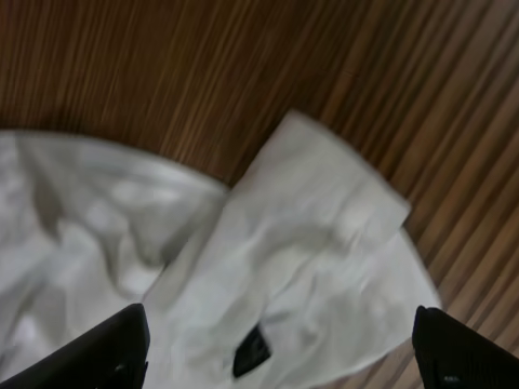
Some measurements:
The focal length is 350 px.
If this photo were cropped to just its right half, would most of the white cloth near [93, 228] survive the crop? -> no
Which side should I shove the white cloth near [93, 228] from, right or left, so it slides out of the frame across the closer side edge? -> right
